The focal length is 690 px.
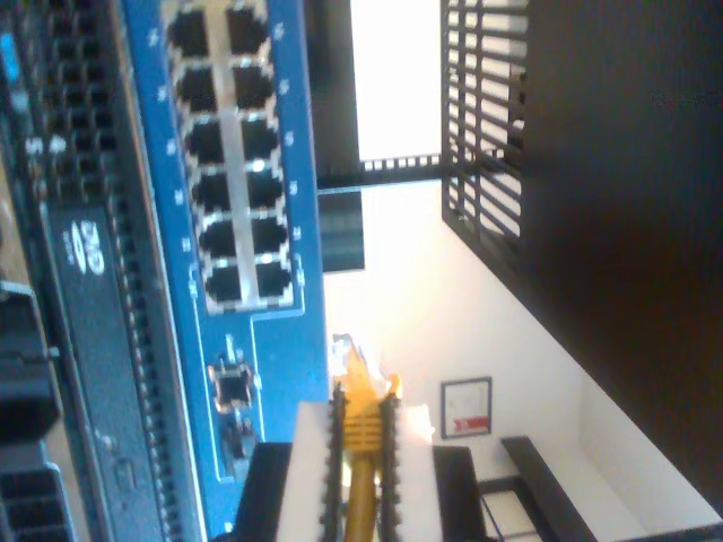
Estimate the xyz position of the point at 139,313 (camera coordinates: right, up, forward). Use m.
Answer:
(-0.063, -0.012, 0.188)

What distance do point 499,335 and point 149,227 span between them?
13.953 ft

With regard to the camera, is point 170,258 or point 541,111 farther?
point 541,111

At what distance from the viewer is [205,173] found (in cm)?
18.8

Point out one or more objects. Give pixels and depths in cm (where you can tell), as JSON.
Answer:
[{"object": "yellow cable", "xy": [359, 457]}, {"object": "blue switch", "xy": [254, 226], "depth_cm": 19.6}]

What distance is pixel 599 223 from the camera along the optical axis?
34.8 cm

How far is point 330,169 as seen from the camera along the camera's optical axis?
0.962 metres

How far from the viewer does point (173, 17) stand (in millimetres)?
173

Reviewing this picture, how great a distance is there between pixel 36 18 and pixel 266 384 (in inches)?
4.64

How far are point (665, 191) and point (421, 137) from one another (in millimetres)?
2250

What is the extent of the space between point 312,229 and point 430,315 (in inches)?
158.44

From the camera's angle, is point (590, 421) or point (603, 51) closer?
point (603, 51)

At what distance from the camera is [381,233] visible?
3.919 meters

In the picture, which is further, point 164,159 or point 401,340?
point 401,340

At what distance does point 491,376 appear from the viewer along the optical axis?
4451 millimetres

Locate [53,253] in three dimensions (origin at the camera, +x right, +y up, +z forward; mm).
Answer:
(-81, 4, 177)

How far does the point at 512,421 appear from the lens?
15.236 ft

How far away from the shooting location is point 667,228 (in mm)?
290
